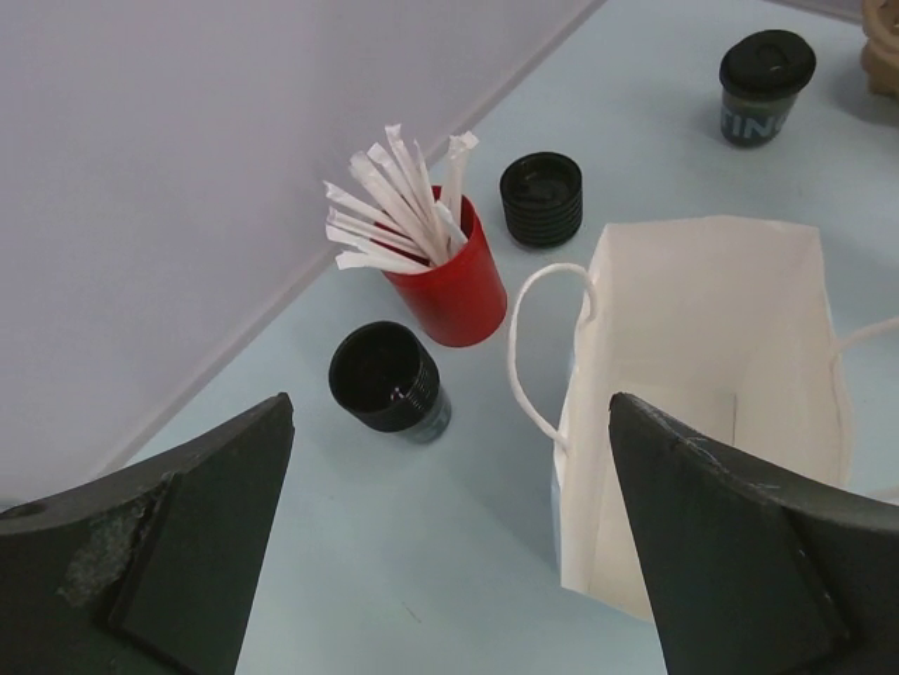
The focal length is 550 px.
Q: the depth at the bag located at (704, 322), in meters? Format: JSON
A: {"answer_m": 0.414}
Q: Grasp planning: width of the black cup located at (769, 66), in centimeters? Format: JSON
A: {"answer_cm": 8.4}
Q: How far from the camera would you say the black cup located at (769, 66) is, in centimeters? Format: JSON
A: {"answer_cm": 55.1}
